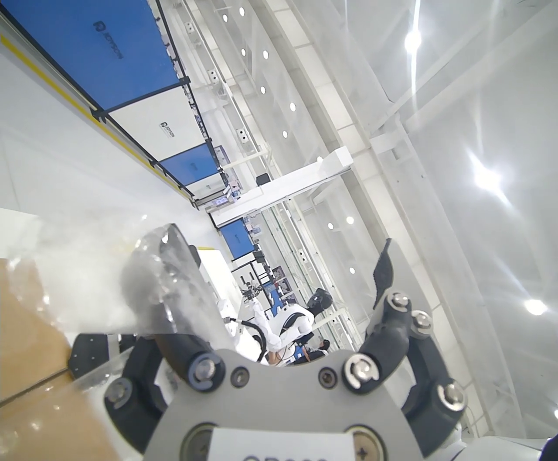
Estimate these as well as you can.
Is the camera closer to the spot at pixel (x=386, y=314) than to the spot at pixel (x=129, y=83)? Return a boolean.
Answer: true
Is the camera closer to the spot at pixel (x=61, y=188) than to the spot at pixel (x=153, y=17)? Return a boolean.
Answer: true
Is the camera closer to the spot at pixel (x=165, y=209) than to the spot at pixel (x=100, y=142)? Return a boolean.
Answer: false
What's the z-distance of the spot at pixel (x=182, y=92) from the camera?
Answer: 247 centimeters
